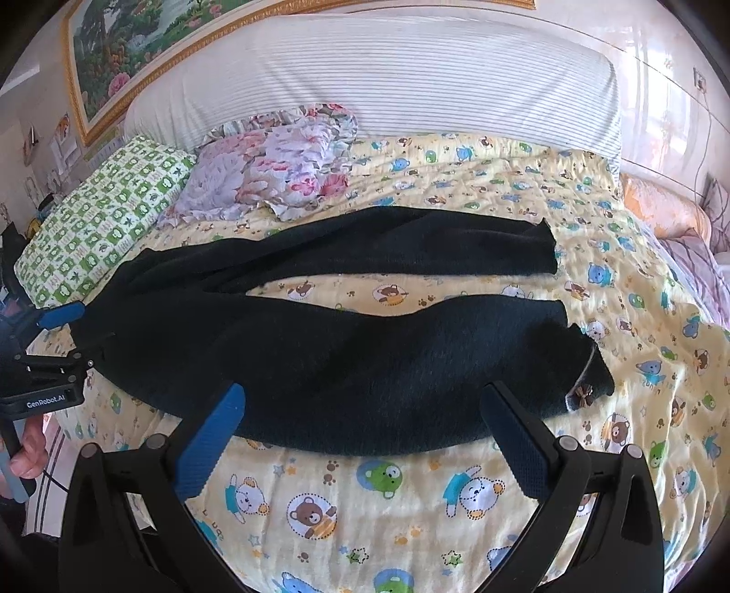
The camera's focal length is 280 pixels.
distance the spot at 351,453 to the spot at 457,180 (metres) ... 0.42
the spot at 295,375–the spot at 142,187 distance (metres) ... 0.67
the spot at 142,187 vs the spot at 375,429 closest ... spot at 375,429
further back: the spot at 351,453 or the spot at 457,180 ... spot at 457,180
